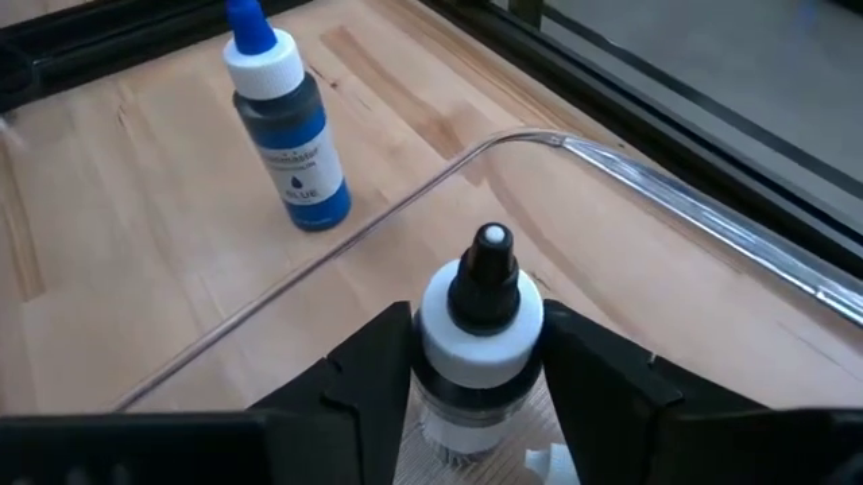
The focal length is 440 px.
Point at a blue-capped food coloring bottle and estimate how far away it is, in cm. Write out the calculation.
Position in the image: (277, 96)
Endpoints: (247, 130), (319, 93)
Apparent size = √((319 - 247)² + (130 - 93)²) = 81 px
True size ≈ 3.3 cm
Depth = focal length × true size / apparent size = 440 × 3.3 / 81 = 17.9 cm
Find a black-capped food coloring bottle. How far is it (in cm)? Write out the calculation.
Position in the image: (478, 322)
Endpoints: (416, 340), (535, 344)
Apparent size = √((535 - 416)² + (344 - 340)²) = 119 px
True size ≈ 2.6 cm
Depth = focal length × true size / apparent size = 440 × 2.6 / 119 = 9.6 cm
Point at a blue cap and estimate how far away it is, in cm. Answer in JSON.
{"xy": [247, 19], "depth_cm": 15.2}
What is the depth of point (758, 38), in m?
1.824
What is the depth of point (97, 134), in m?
0.279
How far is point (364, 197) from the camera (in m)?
0.242
